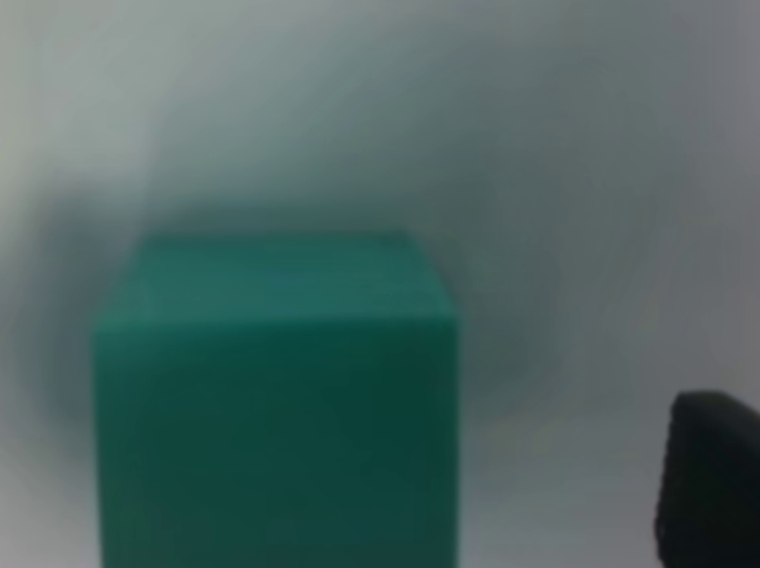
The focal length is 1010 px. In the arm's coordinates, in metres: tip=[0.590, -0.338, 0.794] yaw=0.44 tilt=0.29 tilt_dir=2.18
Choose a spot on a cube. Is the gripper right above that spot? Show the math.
Cube: pixel (276, 416)
Going straight down, the gripper lands at: (290, 452)
Gap right in the image ~ -0.002 m
Gap up in the image ~ 0.008 m
Image right, in the arm's axes = (cos(yaw), sin(yaw)) = (cos(0.44), sin(0.44)) = (0.905, 0.426)
Image up, in the arm's axes = (-sin(yaw), cos(yaw)) = (-0.426, 0.905)
Move = gap right * image right + gap up * image up = -0.002 * (0.905, 0.426) + 0.008 * (-0.426, 0.905) = (-0.005, 0.006) m
New position = tip + move = (0.590, -0.338) + (-0.005, 0.006) = (0.585, -0.332) m
Length of the move = sqrt((-0.005)**2 + 0.006**2) = 0.008 m
Lined up (within 0.02 m)? 0.008 < 0.02, so yes
